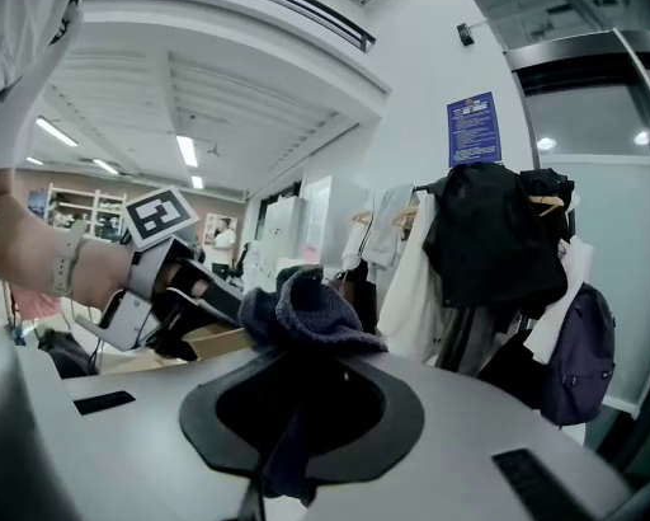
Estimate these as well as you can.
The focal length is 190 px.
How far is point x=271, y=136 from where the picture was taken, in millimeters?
2394 millimeters.

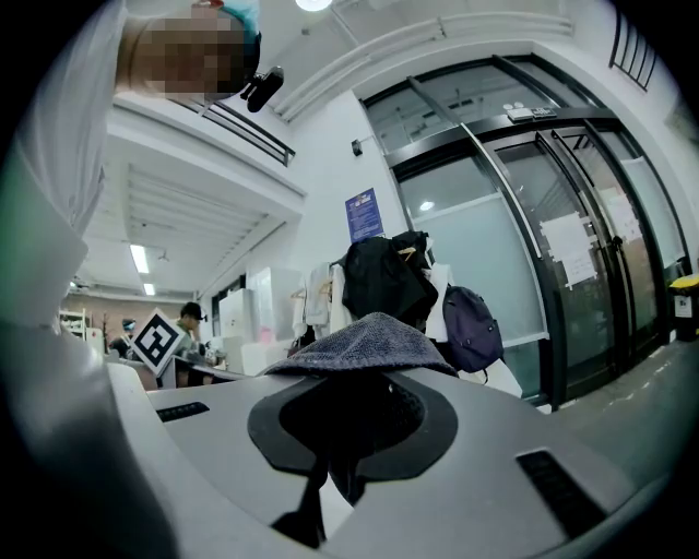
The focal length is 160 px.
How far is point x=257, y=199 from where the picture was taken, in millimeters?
1422 millimeters.

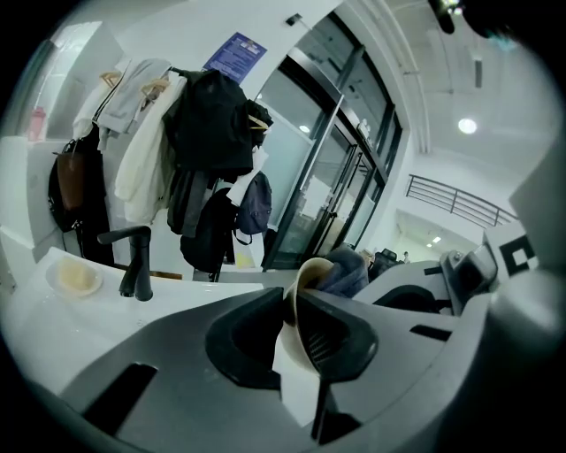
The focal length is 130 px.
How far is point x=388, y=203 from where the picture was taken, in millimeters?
2887 millimeters.

